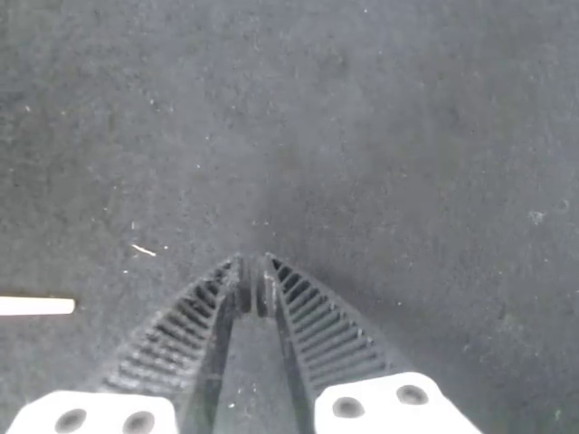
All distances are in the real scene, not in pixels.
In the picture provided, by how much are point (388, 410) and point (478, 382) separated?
3.14 inches

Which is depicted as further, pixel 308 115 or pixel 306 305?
pixel 308 115

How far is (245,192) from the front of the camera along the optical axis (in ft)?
0.455

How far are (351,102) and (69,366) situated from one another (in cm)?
12.8

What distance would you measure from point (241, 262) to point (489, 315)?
8.5 cm

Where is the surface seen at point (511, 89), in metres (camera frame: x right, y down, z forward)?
(0.078, -0.042, 0.142)

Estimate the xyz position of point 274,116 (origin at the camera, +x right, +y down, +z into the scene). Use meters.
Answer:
(-0.003, -0.032, 0.141)

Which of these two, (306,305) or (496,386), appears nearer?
(306,305)

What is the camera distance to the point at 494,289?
13.8cm

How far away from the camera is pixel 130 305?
136 mm

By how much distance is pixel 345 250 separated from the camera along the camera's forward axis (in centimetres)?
13.8

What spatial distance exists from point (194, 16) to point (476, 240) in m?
0.123

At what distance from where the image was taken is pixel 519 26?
0.144m

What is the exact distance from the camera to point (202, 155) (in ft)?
0.457

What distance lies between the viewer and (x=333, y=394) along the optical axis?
0.252ft

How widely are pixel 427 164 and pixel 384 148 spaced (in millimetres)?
15

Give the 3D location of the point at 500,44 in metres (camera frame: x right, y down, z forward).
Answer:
(0.075, -0.058, 0.143)

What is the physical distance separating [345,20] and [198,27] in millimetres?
51

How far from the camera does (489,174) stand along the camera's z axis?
0.140m

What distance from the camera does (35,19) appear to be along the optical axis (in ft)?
0.464
